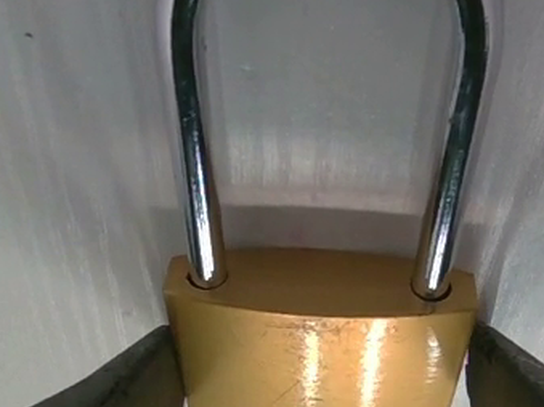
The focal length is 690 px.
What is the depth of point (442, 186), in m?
0.11
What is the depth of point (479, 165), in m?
0.11
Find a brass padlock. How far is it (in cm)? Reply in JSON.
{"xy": [321, 334], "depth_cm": 12.6}
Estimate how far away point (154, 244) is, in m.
0.13
